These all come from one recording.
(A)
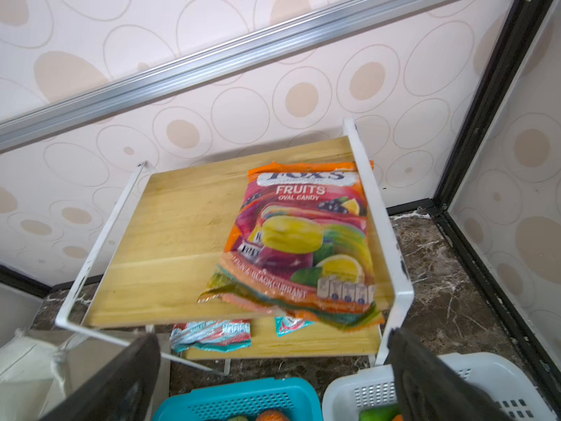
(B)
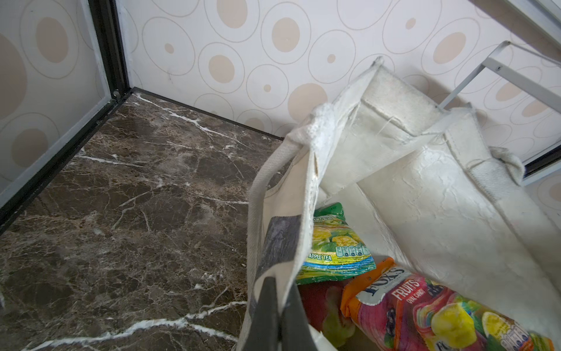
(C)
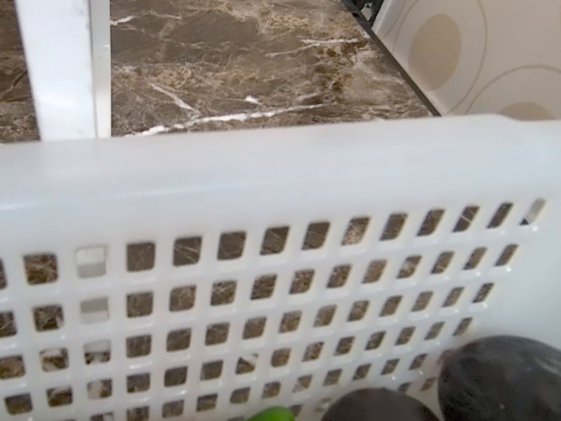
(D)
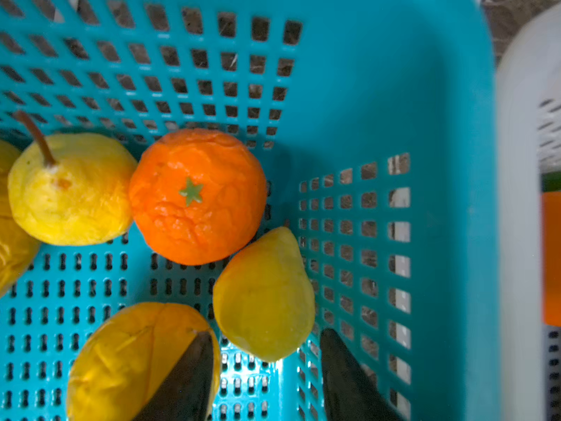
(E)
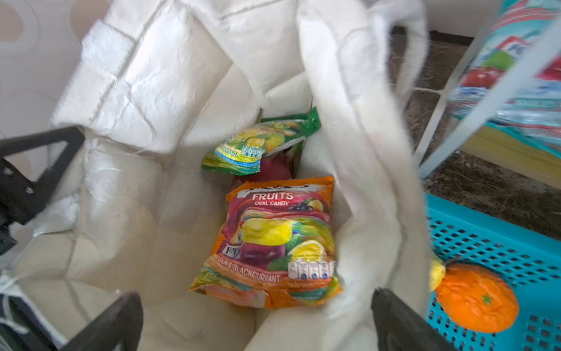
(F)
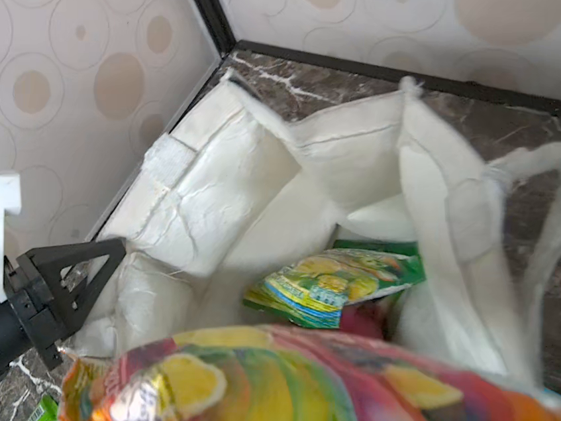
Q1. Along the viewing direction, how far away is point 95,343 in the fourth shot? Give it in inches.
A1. Roughly 3.6 inches from the viewpoint.

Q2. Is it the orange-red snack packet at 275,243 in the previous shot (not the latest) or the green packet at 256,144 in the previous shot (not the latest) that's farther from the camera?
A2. That's the green packet.

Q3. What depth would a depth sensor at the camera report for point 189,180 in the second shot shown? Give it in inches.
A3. Maybe 14.2 inches.

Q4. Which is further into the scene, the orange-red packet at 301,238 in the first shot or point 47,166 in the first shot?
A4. Point 47,166 in the first shot, it's more distant.

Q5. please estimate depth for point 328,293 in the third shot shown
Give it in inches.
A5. Its depth is about 4.9 inches.

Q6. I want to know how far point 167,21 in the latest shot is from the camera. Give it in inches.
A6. I'd say 28.8 inches.

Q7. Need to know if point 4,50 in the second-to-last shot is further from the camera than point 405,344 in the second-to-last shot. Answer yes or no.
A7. Yes

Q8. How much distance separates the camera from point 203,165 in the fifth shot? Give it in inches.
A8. About 13.7 inches.

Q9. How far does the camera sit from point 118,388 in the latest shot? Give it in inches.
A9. It's 3.5 inches away.

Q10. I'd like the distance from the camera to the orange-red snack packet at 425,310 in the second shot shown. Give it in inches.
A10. It's about 7.6 inches away.

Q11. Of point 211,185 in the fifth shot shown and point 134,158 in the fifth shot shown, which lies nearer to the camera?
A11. Point 134,158 in the fifth shot shown, by the look of it.

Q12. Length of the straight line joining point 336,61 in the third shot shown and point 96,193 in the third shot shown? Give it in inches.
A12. I'd say 11.5 inches.

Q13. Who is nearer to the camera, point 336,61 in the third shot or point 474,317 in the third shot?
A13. It's point 474,317 in the third shot.

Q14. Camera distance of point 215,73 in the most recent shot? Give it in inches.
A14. Somewhere near 31.3 inches.

